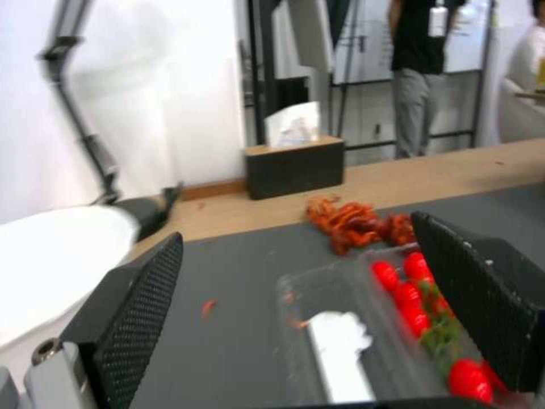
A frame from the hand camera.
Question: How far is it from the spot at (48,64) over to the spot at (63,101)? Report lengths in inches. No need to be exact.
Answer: 2 in

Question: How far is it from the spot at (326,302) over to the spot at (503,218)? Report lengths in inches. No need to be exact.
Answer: 14 in

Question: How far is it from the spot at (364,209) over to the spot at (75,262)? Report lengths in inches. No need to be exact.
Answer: 16 in

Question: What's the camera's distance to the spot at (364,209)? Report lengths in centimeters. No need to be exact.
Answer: 44 cm

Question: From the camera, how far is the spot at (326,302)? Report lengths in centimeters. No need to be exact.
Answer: 33 cm

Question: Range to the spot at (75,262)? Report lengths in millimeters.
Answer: 365 mm

